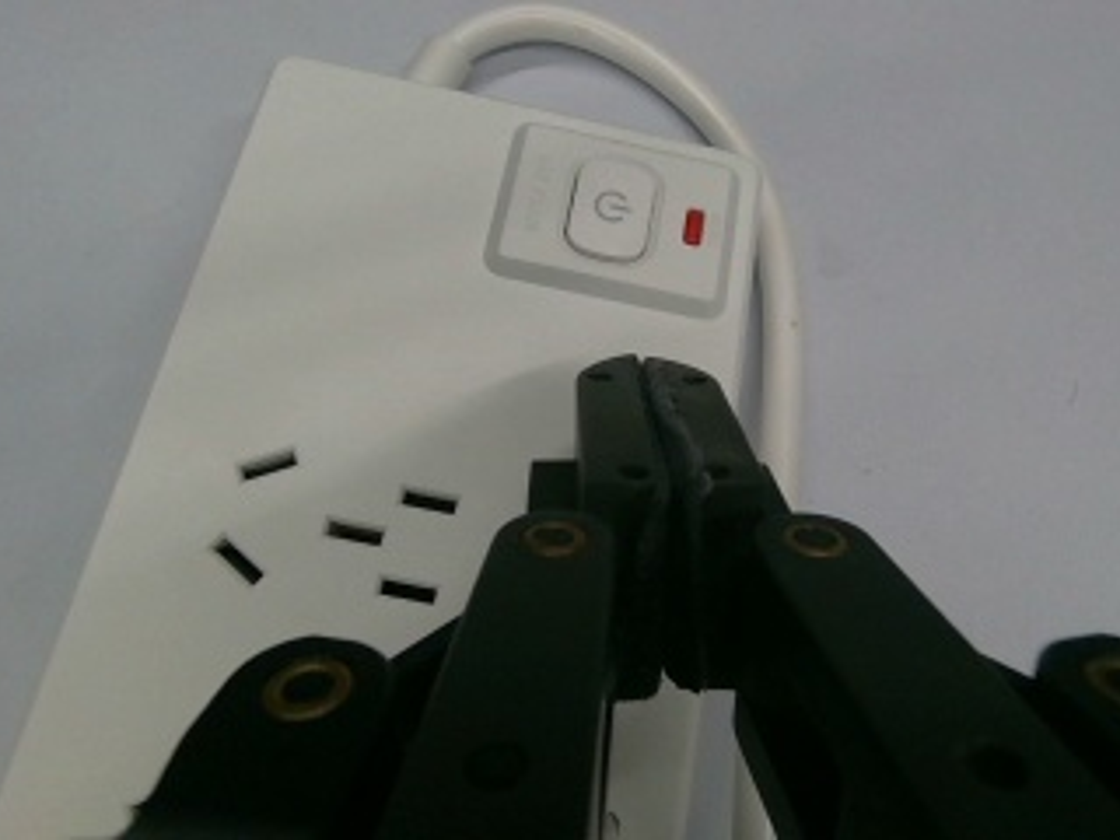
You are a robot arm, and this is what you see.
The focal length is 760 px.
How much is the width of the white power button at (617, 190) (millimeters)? 13
